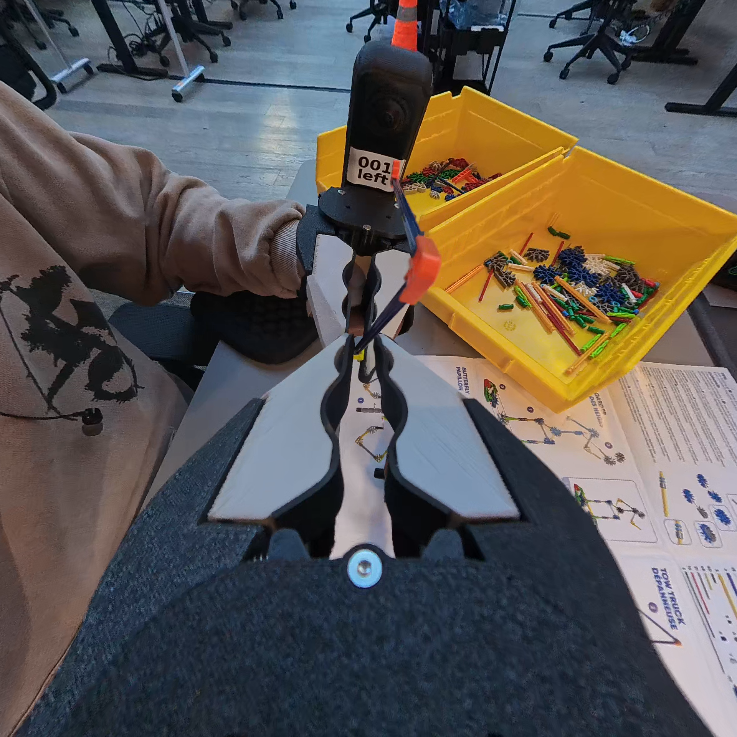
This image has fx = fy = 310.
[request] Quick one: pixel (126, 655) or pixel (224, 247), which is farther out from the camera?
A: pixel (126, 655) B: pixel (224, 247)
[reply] B
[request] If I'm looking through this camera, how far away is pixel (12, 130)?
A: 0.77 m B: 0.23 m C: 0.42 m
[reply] B
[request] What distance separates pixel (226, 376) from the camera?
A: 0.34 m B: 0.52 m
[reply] A
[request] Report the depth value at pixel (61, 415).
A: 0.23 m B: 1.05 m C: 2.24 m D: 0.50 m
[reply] A
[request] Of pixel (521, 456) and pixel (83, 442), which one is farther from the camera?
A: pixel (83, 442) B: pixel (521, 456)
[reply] A
